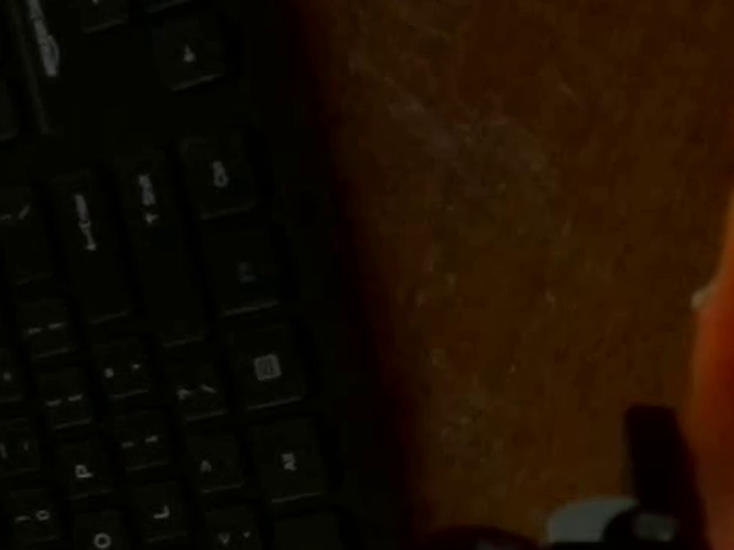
Q: Which one's further back, the spot at pixel 473,362 or the spot at pixel 645,527?
A. the spot at pixel 473,362
B. the spot at pixel 645,527
A: A. the spot at pixel 473,362
Q: What is the distance between the camera and the spot at pixel 639,372?
A. 127 millimeters
B. 252 millimeters
C. 990 millimeters
D. 500 millimeters
A: B. 252 millimeters
Q: Find the distance between the spot at pixel 35,73 and the camera.
A. 196 millimeters
B. 298 millimeters
A: B. 298 millimeters
Q: What's the distance between the spot at pixel 563,435 and the spot at pixel 639,372? A rough figure will do.
A: 25 millimeters.
